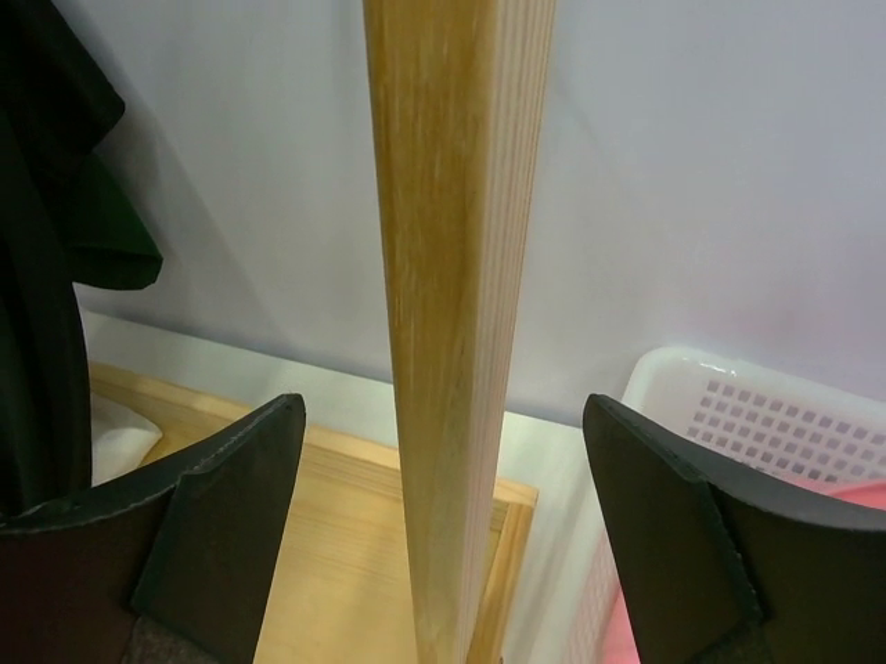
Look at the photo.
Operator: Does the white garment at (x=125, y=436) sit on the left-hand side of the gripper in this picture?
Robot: Yes
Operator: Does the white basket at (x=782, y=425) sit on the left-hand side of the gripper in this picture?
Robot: No
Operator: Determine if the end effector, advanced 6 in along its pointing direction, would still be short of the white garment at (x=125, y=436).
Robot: No
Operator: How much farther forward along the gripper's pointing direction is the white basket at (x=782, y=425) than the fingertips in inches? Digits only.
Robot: 4.4
